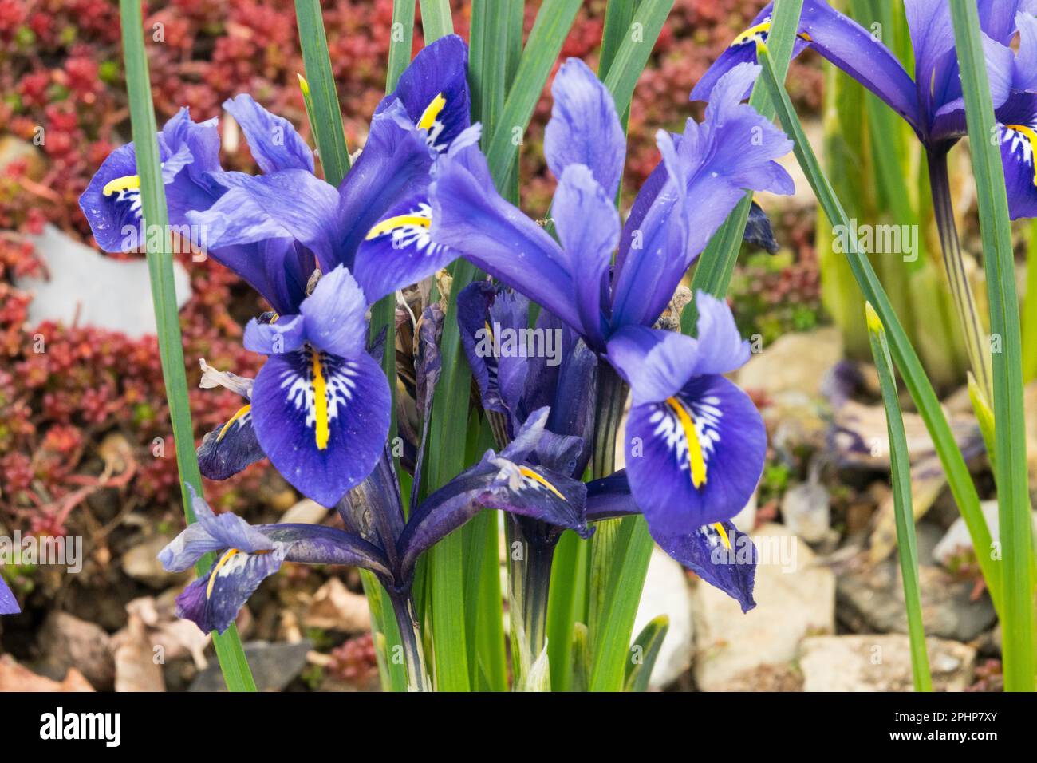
Input: Along the viewing direction, how far away is the iris stem @ (960, 272)? Spell it out.
Output: Twenty-five centimetres
Input: Checking: how far is the green strap-like leaf @ (895, 337) from my camera right now? Spell it out.
Output: Twenty-three centimetres
Input: How much distance separates the camera from the purple iris flower @ (633, 292)? Spell it out.
Output: Twenty-one centimetres
